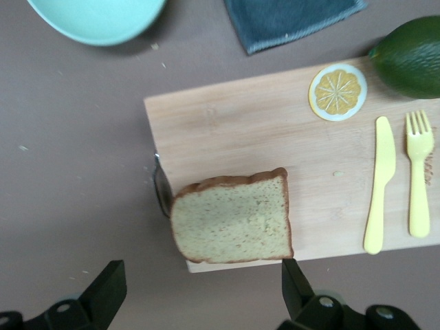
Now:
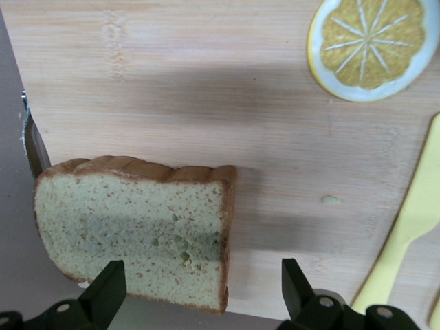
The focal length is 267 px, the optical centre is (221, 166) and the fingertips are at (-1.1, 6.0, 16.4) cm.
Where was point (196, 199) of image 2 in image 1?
[269, 188]
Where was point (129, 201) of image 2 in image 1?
[230, 199]
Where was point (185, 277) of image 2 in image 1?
[267, 239]
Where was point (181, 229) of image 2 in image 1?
[262, 208]
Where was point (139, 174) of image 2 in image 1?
[235, 182]
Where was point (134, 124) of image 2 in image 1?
[223, 157]
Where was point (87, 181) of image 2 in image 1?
[205, 193]
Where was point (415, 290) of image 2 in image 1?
[396, 214]
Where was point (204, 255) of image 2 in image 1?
[276, 221]
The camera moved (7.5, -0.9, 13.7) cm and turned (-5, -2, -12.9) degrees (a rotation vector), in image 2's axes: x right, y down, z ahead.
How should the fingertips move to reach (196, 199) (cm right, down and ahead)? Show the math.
Match in image 1: (269, 188)
Lens distortion: small
With the camera's turn undone = (269, 188) rotated by (5, 2, 12.9) degrees = (275, 176)
Disparity in x = 275 - 196 = 79 px
Pixels from centre = 275 - 221 = 54 px
Depth = (focal length * move right - pixels from centre * move ahead) / disparity = (267 * 7.5 - 54 * 13.7) / 79 = (2002.5 - 739.8) / 79 = 1262.7 / 79 = 16.0 cm
Right of the camera = (x - centre x) * depth / focal length = (196 - 221) * 16.0 / 267 = -1.5 cm
Down from the camera = (y - centre y) * depth / focal length = (199 - 166) * 16.0 / 267 = 2.0 cm
Offset = (right, down, depth) - fingertips = (-1.5, 2.0, 16.0) - (-1.1, 6.0, 16.4) = (-0.4, -4.0, -0.4) cm
Between the fingers? no
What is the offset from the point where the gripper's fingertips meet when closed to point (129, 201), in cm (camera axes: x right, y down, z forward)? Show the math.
Match in image 1: (230, 199)
Lens distortion: small
With the camera's turn undone = (230, 199) rotated by (5, 2, 12.9) degrees = (234, 178)
Disparity in x = 234 - 129 = 105 px
Pixels from centre = 234 - 221 = 13 px
Depth = (focal length * move right - pixels from centre * move ahead) / disparity = (267 * 7.5 - 13 * 13.7) / 105 = (2002.5 - 178.1) / 105 = 1824.4 / 105 = 17.4 cm
Right of the camera = (x - centre x) * depth / focal length = (129 - 221) * 17.4 / 267 = -6.0 cm
Down from the camera = (y - centre y) * depth / focal length = (201 - 166) * 17.4 / 267 = 2.3 cm
Offset = (right, down, depth) - fingertips = (-6.0, 2.3, 17.4) - (-1.1, 6.0, 16.4) = (-4.9, -3.7, 1.0) cm
Between the fingers? no
